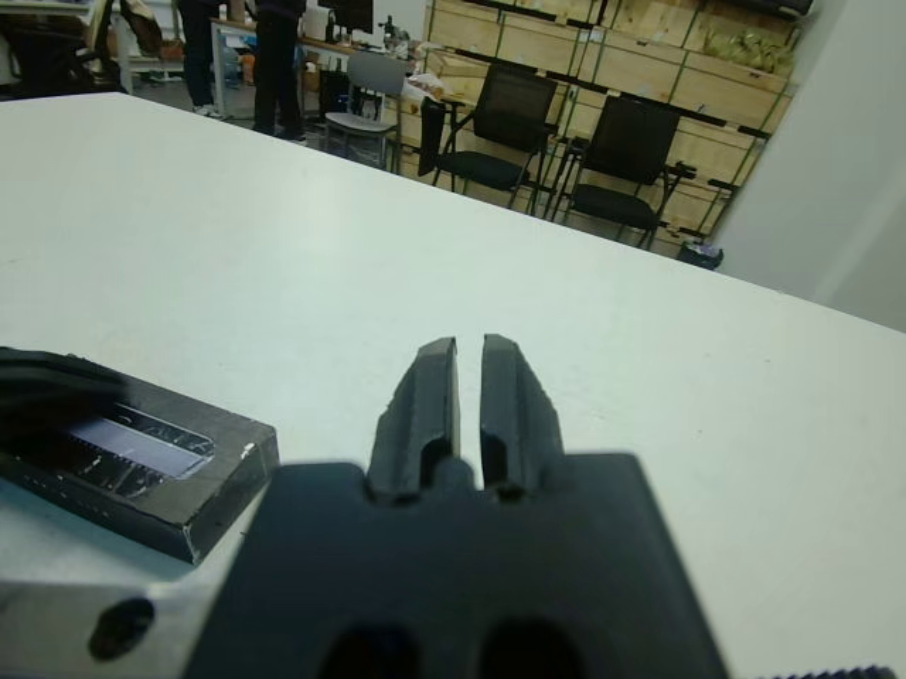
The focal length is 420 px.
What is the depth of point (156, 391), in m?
0.195
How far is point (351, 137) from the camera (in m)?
2.594
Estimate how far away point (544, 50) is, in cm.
247.3
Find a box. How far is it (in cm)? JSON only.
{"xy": [164, 470], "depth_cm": 16.6}
